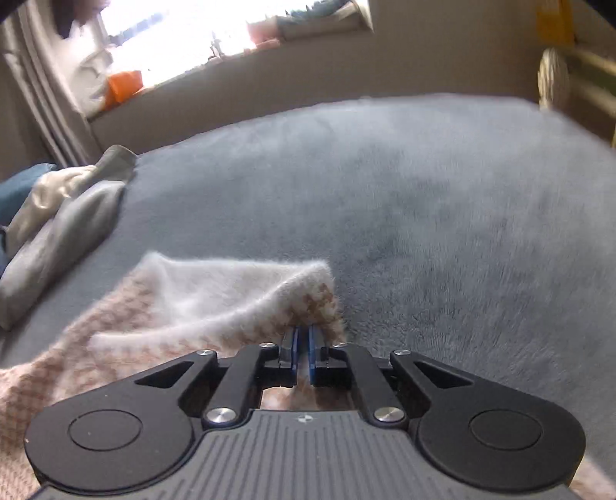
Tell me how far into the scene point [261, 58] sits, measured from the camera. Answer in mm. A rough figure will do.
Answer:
896mm
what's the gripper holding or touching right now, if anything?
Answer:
It looks to be touching or pinching the light patterned cloth at its fingertips.
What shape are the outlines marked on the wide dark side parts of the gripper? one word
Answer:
Oval
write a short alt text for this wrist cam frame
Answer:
A gripper sits over a crumpled patterned cloth on a grey fabric-covered surface, with a bright window behind.
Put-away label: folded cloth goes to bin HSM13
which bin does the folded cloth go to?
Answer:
The folded cloth goes to bin HSM13.
